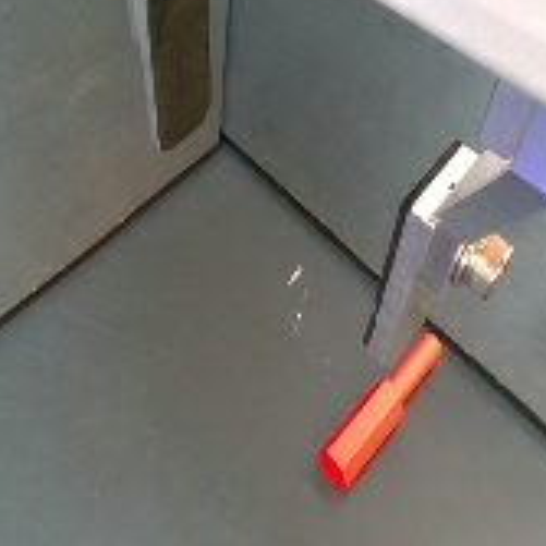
Operator: What's the depth of point (17, 514) in this frame?
Robot: 0.28 m.
Operator: Give the 3D distance separating point (299, 354) and point (217, 263).
Robot: 0.08 m.
Operator: Could you figure out which of point (495, 253) and point (299, 354) is farther away?
Robot: Point (299, 354).
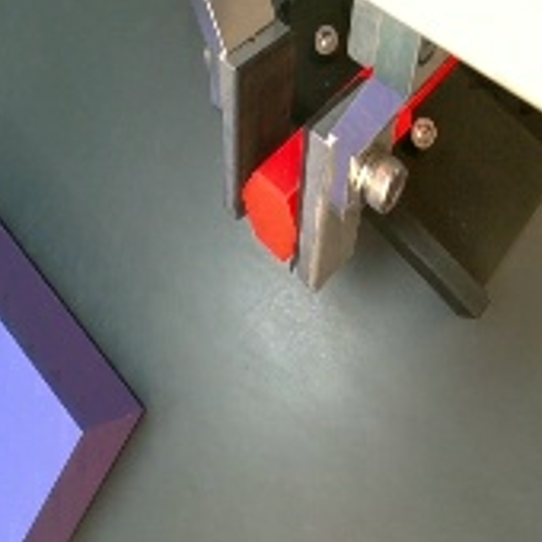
Operator: What's the depth of point (33, 62) in this frame?
Robot: 0.27 m.
Operator: Give the 3D distance separating point (505, 314) and point (100, 524).
Robot: 0.20 m.
Operator: Could you figure out which of point (164, 157) and point (505, 314) is farther away?
Robot: Point (164, 157).
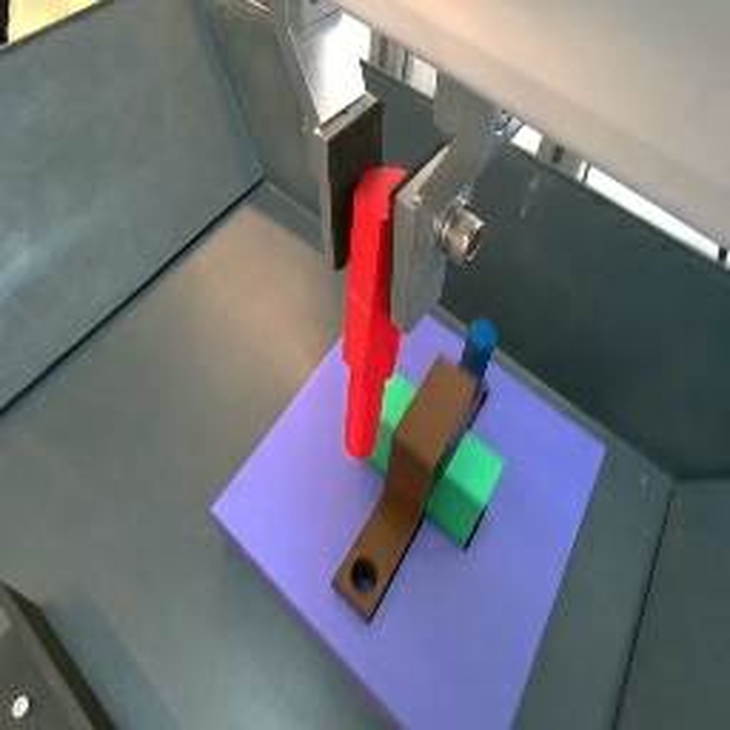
Operator: What's the depth of point (198, 429) in this frame?
Robot: 0.42 m.
Operator: Give the 3D distance separating point (232, 132) and point (106, 617).
Robot: 0.44 m.
Operator: Could you figure out which of point (232, 132) and point (106, 617) is farther away?
Robot: Point (232, 132).
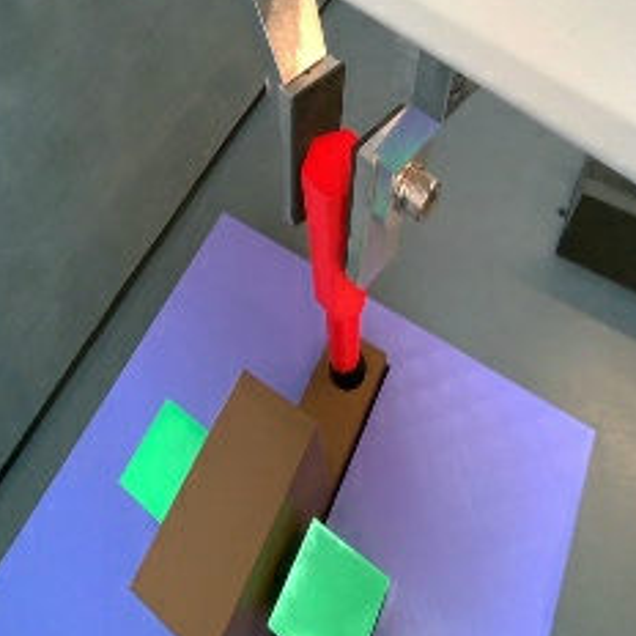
Operator: What's the depth of point (253, 401) in this frame?
Robot: 0.14 m.
Operator: Give the 3D distance separating point (152, 524) and point (182, 618).
Robot: 0.10 m.
Operator: Could you figure out which of point (182, 618) and point (105, 401) is farther away?
Robot: Point (105, 401).
